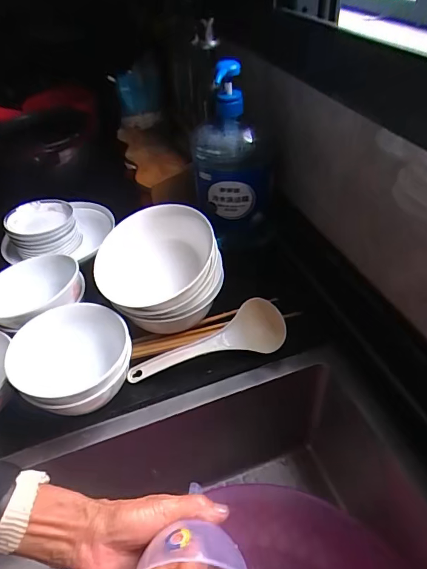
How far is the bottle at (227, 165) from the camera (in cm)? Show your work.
Endpoints: (220, 59), (241, 249)
Real span ≈ 27.9 cm
Span in the image = √((241 − 220)² + (249 − 59)²) = 191 px
Focal length ≈ 400 px
Depth = focal length × real span / span in the image = 400 × 27.9 / 191 = 58.4 cm
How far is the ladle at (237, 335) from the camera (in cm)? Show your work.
Endpoints: (130, 368), (287, 334)
Real span ≈ 20.3 cm
Span in the image = √((287 − 130)² + (368 − 334)²) = 161 px
Depth = focal length × real span / span in the image = 400 × 20.3 / 161 = 50.4 cm
